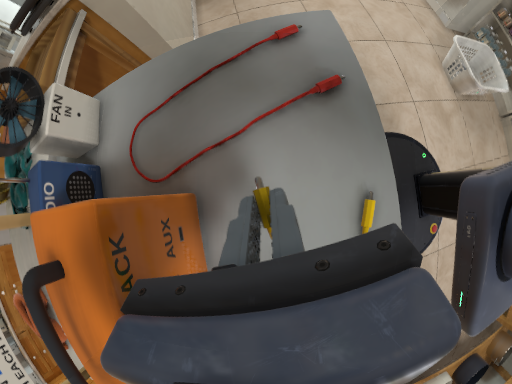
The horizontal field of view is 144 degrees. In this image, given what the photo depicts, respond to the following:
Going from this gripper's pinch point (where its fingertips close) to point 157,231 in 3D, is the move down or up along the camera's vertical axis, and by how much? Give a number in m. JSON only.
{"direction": "down", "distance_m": 0.024}

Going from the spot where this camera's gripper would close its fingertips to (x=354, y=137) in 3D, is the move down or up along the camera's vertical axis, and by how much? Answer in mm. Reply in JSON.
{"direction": "up", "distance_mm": 71}

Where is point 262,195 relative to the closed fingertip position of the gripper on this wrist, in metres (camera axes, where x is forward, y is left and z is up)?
(-0.007, 0.002, 0.006)

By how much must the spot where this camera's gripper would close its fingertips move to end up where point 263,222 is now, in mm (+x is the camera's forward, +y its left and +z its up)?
(-5, 1, -14)

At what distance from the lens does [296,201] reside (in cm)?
22.0

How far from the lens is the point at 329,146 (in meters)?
0.212

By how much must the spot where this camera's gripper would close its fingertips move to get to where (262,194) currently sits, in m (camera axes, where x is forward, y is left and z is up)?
(-0.007, 0.002, 0.007)

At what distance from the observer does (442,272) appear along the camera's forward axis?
85.1 centimetres

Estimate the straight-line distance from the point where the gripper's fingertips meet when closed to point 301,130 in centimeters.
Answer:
10.8

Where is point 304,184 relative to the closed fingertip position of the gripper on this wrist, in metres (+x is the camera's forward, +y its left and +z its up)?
(0.062, -0.046, 0.017)

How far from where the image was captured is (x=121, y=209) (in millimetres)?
116

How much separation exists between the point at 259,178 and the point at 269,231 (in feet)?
0.133

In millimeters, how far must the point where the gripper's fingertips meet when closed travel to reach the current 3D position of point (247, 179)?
77

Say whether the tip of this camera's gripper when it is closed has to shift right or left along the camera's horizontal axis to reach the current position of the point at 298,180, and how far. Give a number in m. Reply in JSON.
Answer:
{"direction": "right", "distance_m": 0.039}

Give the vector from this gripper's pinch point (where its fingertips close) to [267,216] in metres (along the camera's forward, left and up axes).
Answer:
(-0.007, -0.001, -0.009)

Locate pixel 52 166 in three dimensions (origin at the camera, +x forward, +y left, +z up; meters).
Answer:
(0.172, 0.269, 0.034)

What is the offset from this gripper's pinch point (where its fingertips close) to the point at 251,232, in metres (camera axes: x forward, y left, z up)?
(-0.040, 0.010, -0.014)

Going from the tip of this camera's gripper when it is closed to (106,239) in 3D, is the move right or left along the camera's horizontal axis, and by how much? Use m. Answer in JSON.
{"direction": "left", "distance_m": 0.098}
